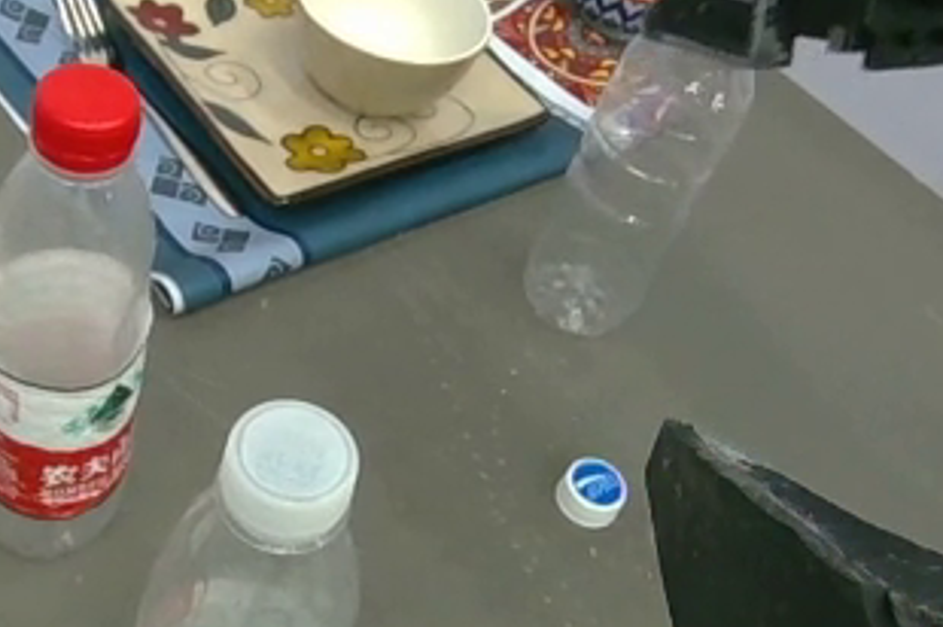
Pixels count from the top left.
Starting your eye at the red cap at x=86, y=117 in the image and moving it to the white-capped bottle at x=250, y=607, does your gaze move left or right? right
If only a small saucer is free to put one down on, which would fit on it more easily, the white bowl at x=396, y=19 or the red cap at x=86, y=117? the red cap
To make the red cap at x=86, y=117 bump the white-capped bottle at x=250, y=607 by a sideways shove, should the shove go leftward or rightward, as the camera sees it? rightward
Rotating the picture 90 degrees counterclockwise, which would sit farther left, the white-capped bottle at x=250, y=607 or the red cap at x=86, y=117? the red cap
